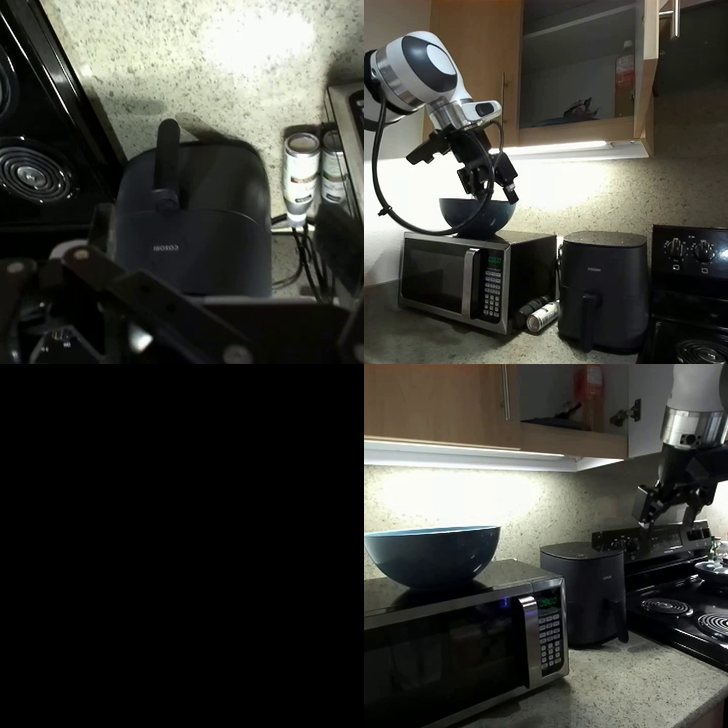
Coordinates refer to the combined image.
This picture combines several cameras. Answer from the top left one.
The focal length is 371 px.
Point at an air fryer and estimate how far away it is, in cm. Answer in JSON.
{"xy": [207, 242], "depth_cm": 46.7}
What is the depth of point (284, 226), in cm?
70.2
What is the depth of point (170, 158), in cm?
52.1
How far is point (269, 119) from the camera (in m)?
0.566
